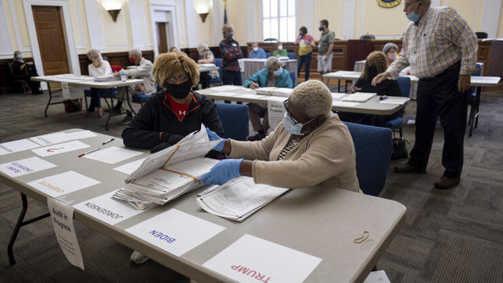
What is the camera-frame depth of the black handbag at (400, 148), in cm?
371.5
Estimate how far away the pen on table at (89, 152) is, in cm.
179.7
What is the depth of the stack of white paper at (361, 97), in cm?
339.5
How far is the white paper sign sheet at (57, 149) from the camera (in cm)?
186.2
